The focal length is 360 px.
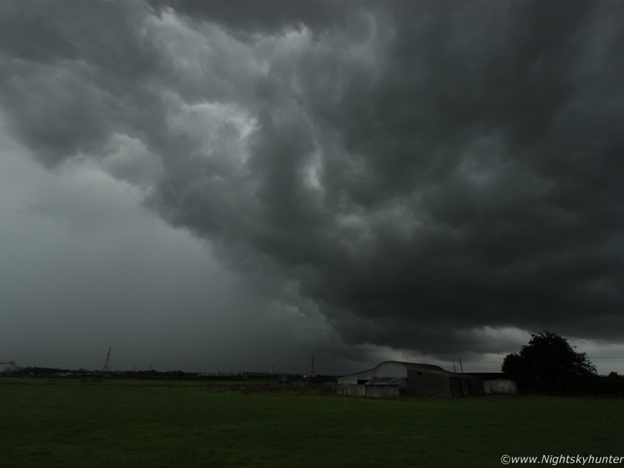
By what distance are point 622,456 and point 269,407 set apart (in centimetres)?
2394

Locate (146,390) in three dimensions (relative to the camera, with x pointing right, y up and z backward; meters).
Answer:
(-29.07, -27.85, -62.27)

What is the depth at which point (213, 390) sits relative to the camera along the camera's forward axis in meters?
71.1

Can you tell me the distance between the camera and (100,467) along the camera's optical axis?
11.0 m

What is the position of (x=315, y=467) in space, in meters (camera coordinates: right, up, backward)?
(0.10, -7.36, -11.13)

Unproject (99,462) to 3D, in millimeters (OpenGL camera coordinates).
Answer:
(-6967, -7586, -11606)

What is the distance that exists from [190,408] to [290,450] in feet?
62.3

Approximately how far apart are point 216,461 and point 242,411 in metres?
16.4

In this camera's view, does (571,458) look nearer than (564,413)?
Yes

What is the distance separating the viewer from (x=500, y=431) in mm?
18317

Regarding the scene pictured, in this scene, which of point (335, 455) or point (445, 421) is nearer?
point (335, 455)

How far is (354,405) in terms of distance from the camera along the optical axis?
35.2m

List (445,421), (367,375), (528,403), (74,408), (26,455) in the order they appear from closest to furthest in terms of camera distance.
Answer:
1. (26,455)
2. (445,421)
3. (74,408)
4. (528,403)
5. (367,375)

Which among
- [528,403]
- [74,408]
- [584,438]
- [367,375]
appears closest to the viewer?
[584,438]

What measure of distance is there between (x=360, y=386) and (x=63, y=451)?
4969cm

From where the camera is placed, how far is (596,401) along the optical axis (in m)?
46.7

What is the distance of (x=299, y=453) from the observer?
13084 millimetres

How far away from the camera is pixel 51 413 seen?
2384 cm

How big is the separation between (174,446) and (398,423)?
503 inches

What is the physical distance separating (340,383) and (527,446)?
56051mm

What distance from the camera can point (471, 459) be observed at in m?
12.4

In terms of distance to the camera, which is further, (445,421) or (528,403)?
(528,403)

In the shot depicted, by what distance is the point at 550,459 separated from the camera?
12764 millimetres
